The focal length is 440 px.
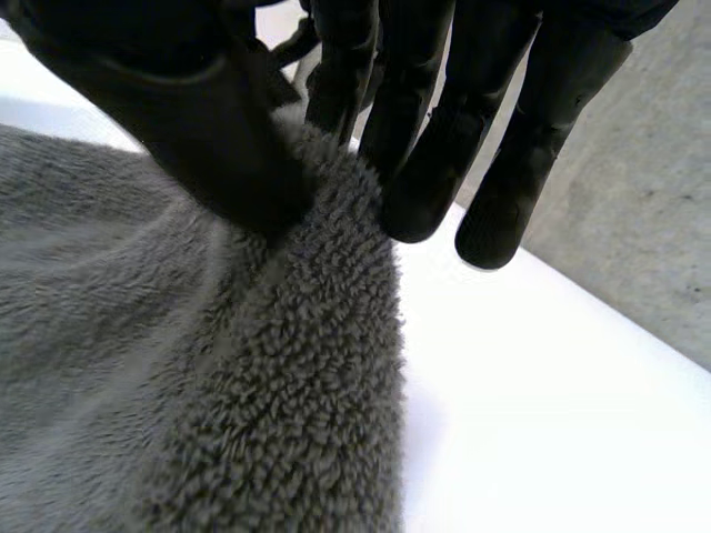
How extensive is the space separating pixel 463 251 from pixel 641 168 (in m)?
0.584

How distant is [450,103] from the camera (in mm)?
119

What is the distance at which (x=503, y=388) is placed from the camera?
355 millimetres

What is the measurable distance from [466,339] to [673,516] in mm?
188

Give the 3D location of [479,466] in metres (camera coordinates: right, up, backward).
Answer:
(0.081, -0.129, -0.275)

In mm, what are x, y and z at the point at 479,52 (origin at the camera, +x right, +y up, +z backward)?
(32, 52, -107)

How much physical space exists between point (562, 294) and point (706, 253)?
17.4 centimetres

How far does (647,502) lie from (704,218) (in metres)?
0.393

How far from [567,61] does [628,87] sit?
23.10 inches

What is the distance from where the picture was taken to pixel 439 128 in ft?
0.388

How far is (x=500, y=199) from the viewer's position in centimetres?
10.9

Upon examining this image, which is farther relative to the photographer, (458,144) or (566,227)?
(566,227)

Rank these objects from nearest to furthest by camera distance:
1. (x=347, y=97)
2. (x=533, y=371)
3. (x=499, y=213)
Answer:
(x=499, y=213)
(x=347, y=97)
(x=533, y=371)

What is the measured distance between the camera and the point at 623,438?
353 millimetres

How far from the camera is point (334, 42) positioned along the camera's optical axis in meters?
0.137

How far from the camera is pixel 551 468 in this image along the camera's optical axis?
11.63 inches

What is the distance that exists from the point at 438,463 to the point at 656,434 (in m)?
0.235

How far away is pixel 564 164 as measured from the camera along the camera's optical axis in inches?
24.50

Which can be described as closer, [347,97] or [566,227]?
[347,97]

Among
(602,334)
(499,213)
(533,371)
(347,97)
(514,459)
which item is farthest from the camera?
(602,334)

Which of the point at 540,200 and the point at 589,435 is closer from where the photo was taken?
the point at 589,435

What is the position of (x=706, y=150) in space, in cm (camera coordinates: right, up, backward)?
(42.6, 13.5, -52.0)

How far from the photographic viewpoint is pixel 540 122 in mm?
110
